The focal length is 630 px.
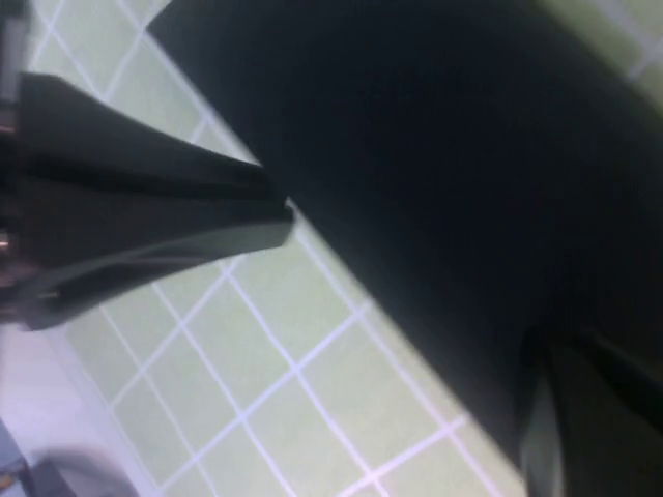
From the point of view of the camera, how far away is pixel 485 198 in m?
0.162

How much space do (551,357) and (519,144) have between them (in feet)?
0.236

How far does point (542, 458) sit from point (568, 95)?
0.292ft

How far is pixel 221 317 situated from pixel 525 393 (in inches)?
6.35

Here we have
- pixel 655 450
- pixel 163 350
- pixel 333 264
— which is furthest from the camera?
pixel 163 350

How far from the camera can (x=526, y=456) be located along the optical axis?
113mm

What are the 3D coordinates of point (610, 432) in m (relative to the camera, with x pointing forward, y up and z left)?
(0.080, -0.021, -0.035)

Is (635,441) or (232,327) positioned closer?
(635,441)

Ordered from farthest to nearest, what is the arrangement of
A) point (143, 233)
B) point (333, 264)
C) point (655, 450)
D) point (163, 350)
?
point (163, 350) > point (333, 264) > point (143, 233) > point (655, 450)

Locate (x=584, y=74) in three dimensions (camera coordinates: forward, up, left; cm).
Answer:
(14.9, 4.4, -6.0)

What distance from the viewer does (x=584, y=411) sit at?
0.278ft

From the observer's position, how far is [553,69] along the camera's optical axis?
0.501 ft

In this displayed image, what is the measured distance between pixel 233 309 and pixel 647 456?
0.641ft

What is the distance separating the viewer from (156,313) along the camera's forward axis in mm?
281

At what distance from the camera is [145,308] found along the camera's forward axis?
0.935 feet

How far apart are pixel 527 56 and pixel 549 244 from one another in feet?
0.152

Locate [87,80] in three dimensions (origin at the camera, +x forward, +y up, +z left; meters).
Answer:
(0.284, 0.081, 0.108)

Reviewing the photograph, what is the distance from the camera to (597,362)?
100 mm

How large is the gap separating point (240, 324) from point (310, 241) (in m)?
0.051

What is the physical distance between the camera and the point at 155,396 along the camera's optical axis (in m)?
0.294

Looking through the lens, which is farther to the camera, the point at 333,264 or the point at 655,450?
the point at 333,264

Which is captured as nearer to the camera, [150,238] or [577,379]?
[577,379]

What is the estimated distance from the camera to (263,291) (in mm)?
243
